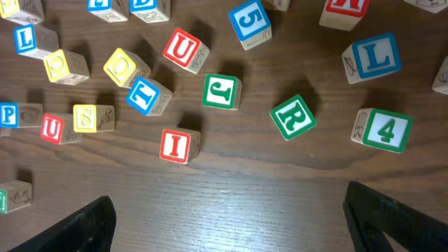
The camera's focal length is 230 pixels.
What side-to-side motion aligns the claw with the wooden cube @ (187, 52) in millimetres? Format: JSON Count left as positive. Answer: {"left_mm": 34}
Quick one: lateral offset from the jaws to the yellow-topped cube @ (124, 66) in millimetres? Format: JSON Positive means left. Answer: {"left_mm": 100}
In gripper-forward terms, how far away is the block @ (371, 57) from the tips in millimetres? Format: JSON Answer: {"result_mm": 113}
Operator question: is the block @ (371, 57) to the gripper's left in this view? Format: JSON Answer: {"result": false}
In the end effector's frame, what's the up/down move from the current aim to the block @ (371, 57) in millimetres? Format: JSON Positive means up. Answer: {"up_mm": 46}
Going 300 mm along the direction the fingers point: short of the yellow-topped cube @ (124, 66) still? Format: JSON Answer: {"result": false}
